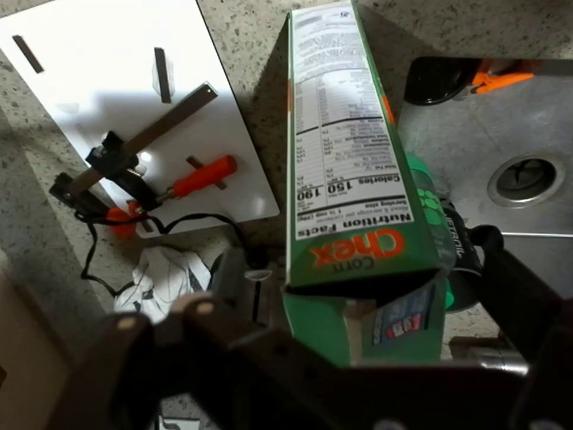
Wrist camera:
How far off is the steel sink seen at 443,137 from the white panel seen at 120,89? 457 mm
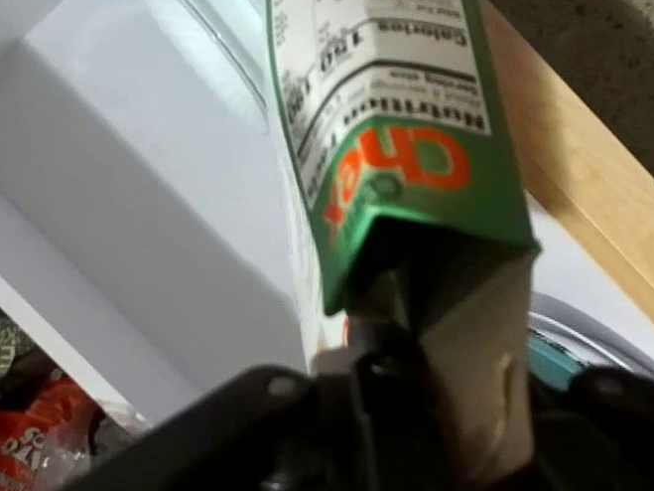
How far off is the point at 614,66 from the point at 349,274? 764 mm
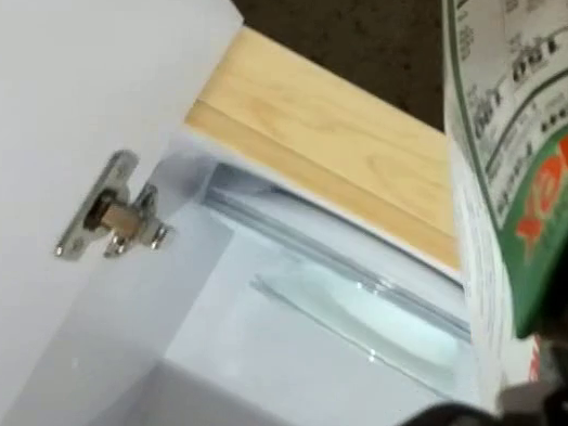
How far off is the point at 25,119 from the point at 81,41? 40 mm
